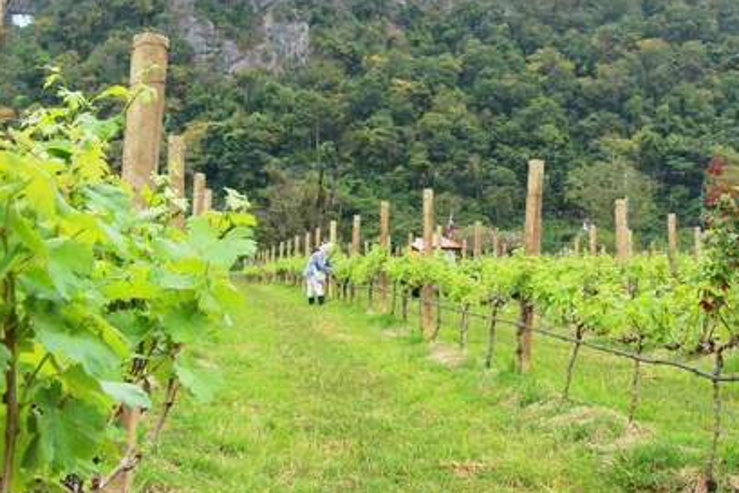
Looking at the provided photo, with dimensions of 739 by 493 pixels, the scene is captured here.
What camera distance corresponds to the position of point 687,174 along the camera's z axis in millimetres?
44179

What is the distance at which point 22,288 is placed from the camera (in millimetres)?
1345

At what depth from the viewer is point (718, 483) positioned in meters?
4.90

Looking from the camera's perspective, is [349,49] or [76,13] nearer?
[76,13]

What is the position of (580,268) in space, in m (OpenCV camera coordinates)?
(2.72, 0.28, 11.13)

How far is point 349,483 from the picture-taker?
492 cm

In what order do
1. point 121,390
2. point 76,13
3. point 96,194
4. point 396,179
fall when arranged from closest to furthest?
point 121,390
point 96,194
point 76,13
point 396,179

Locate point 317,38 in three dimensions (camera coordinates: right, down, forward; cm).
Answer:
(-423, -1691, 7190)

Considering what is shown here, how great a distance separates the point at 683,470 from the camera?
17.1ft

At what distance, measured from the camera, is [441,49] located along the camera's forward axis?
68753 mm

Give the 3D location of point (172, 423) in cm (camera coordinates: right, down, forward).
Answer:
(-135, 122, 619)

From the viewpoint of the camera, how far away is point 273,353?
433 inches

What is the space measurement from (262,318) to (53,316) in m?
15.5

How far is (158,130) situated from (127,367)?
1.80 m

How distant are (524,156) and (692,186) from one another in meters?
10.2

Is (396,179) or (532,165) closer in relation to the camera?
(532,165)

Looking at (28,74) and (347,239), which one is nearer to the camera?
(28,74)

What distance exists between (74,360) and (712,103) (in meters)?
49.3

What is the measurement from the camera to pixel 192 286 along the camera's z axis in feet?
5.79

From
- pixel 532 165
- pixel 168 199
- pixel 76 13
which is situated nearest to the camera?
pixel 168 199

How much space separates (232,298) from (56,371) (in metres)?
0.42

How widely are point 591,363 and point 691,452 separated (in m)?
5.30

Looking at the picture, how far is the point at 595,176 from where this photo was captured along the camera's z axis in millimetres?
49529
